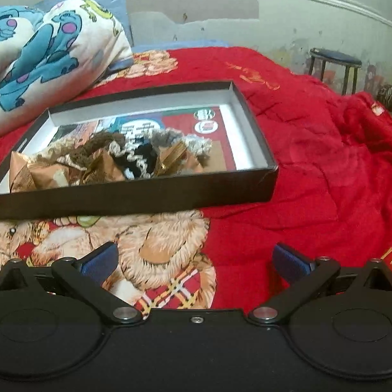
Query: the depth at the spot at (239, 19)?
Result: 104.7 cm
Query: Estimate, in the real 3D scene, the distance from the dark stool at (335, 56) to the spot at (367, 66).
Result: 90.2 cm
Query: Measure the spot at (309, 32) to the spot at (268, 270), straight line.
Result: 162.5 cm
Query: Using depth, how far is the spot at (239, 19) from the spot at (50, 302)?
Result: 144.3 cm
